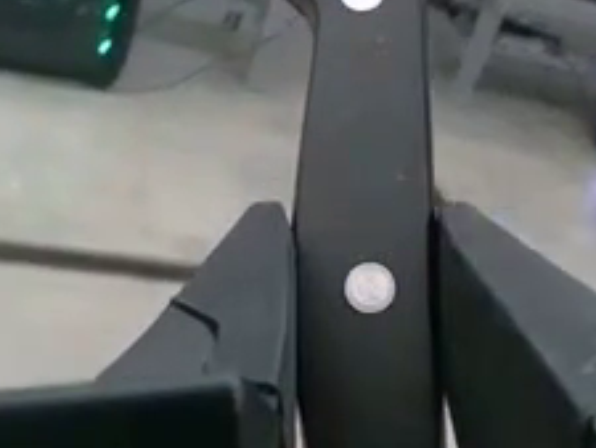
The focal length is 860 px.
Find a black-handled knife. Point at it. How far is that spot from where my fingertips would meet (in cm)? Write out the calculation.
Where the fingertips would meet: pixel (393, 249), depth ≈ 11.0 cm
Black-handled knife: pixel (361, 91), depth ≈ 10.3 cm
Forward = object depth - fingertip depth = 10.3 - 11.0 = -0.7 cm
Right of the fingertips ≈ -0.4 cm
Down from the fingertips ≈ -2.0 cm
Straight-line distance = √(forward² + right² + down²) = √((-0.7)² + (-0.4)² + (-2.0)²) = 2.2 cm
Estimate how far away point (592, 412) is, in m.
0.060
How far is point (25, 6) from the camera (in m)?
2.593
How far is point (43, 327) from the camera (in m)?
1.653
